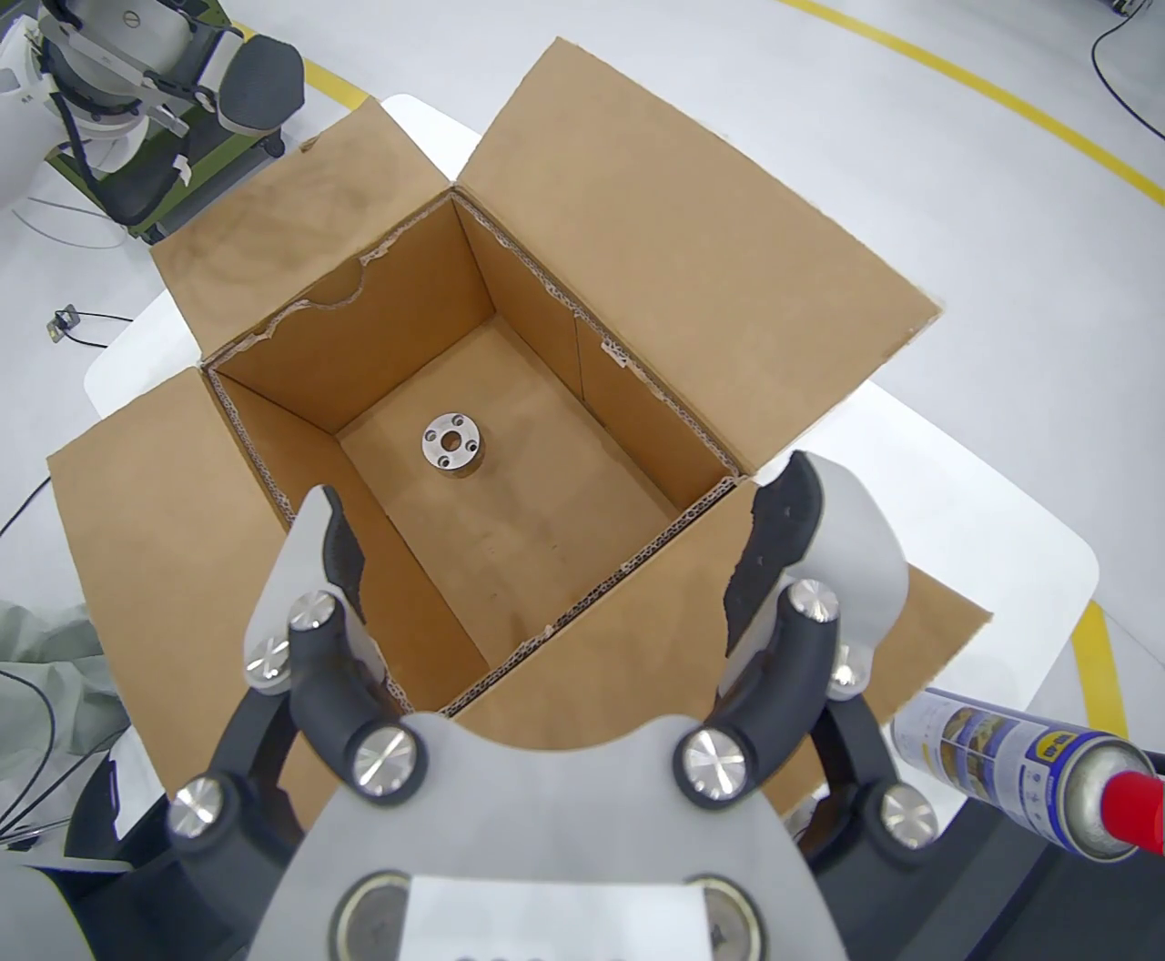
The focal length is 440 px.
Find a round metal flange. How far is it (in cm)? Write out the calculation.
Location: (450, 441)
Edge pixels: (431, 422), (477, 467)
Span in the image = sqrt((477 - 431)**2 + (467 - 422)**2) = 64 px
Physical span ~ 6.2 cm
Distance = focal length * physical span / span in the image = 440 * 6.2 / 64 = 42.6 cm
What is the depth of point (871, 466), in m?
0.394
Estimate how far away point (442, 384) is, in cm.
45.1
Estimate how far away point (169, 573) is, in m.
0.247
